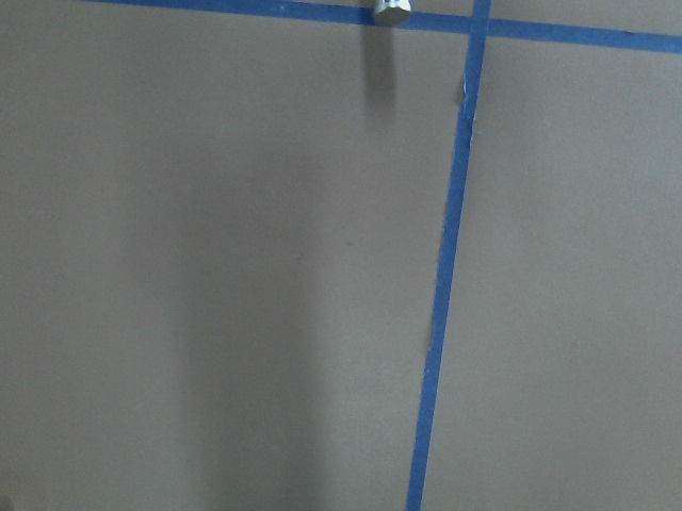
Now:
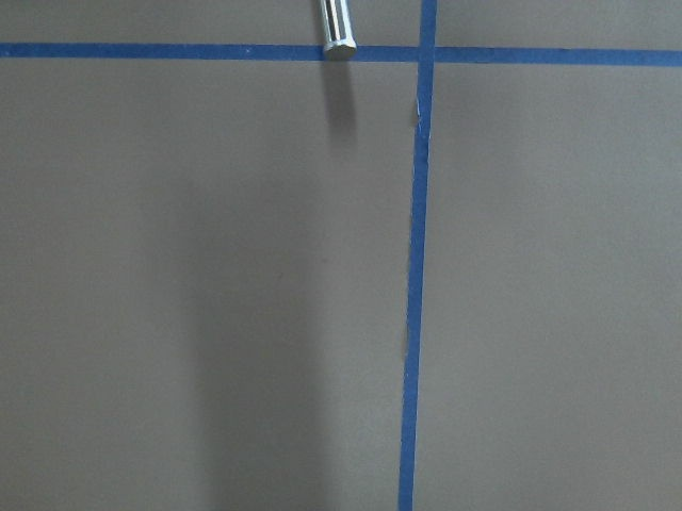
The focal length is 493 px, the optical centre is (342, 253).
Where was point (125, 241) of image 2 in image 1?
[134, 207]
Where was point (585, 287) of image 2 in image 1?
[625, 293]
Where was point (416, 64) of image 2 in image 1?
[466, 36]
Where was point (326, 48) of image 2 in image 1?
[377, 10]
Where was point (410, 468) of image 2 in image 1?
[423, 468]
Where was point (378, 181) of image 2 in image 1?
[414, 162]
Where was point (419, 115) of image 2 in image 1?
[465, 93]
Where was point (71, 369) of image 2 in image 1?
[69, 341]
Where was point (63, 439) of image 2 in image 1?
[57, 413]
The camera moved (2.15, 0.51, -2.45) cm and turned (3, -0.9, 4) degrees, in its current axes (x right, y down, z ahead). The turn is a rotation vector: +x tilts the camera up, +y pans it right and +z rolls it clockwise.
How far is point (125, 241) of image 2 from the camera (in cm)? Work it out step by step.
Match in image 1: (134, 207)
Lens distortion: small
Without the rotation = (134, 207) rotated by (-3, 0.9, -4) degrees = (142, 247)
Disparity in x = 142 - 125 = 17 px
Pixels from centre = 142 - 342 = -200 px
Depth = (focal length * move right - pixels from centre * move ahead) / disparity = (493 * 2.15 - (-200) * (-2.45)) / 17 = (1059.95 - 490) / 17 = 569.95 / 17 = 33.5 cm
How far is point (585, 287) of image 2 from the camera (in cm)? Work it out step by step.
Match in image 1: (625, 293)
Lens distortion: small
Without the rotation = (625, 293) rotated by (-3, 0.9, -4) degrees = (640, 299)
Disparity in x = 640 - 585 = 55 px
Pixels from centre = 640 - 342 = 298 px
Depth = (focal length * move right - pixels from centre * move ahead) / disparity = (493 * 2.15 - 298 * (-2.45)) / 55 = (1059.95 - (-730.1)) / 55 = 1790.05 / 55 = 32.5 cm
